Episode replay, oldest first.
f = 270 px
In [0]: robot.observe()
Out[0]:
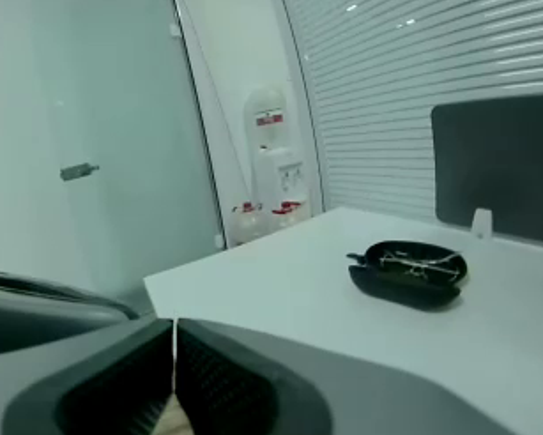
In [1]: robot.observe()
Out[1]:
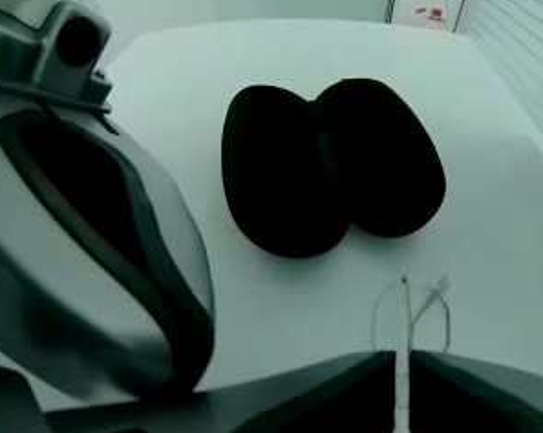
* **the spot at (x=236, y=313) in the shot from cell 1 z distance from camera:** 171 mm
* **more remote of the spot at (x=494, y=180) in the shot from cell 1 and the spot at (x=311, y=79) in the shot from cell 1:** the spot at (x=311, y=79) in the shot from cell 1
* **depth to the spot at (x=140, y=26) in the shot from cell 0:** 1128 mm
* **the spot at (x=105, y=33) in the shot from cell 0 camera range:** 1027 mm
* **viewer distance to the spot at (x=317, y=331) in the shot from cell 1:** 152 mm
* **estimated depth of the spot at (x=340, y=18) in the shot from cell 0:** 591 mm
